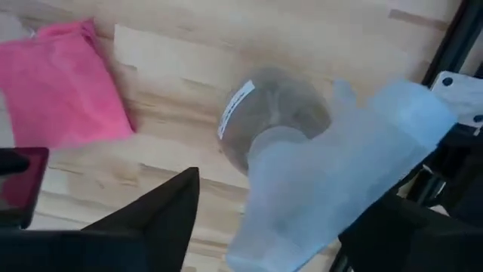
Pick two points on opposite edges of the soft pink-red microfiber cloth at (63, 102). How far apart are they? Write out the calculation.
Actual span ≈ 15.2 cm
Edges: (43, 27), (76, 146)
Span in the image = sqrt((76 - 43)^2 + (146 - 27)^2) = 123 px
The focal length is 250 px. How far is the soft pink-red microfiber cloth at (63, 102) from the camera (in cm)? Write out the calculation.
Distance = focal length * actual span / span in the image = 250 * 15.2 / 123 = 30.9 cm
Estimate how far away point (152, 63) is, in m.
0.304
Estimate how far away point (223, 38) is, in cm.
29.1
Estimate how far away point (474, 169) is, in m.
0.210
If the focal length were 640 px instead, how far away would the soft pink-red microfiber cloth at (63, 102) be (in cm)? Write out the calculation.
Distance = focal length * actual span / span in the image = 640 * 15.2 / 123 = 79.1 cm
